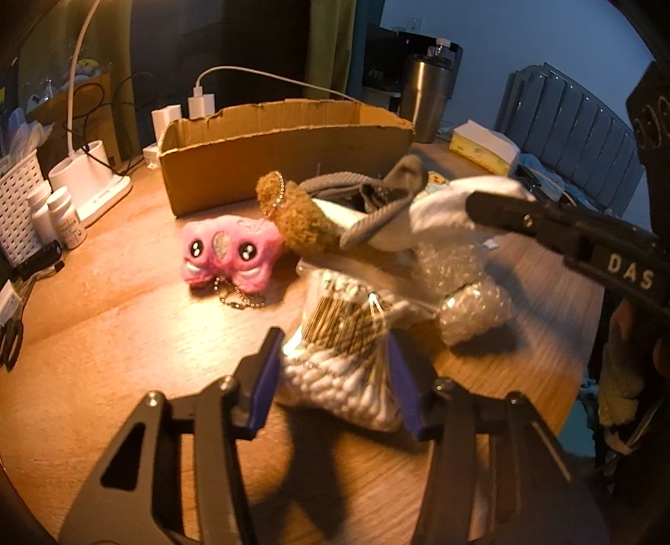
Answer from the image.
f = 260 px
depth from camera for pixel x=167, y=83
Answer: Somewhere near 460 millimetres.
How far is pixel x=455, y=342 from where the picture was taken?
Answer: That's 135 millimetres.
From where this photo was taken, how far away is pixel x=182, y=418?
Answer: It's about 62 millimetres away.
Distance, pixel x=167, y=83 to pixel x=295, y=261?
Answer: My estimate is 735 millimetres.
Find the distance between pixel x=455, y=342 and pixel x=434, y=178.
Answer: It comes to 184 millimetres.
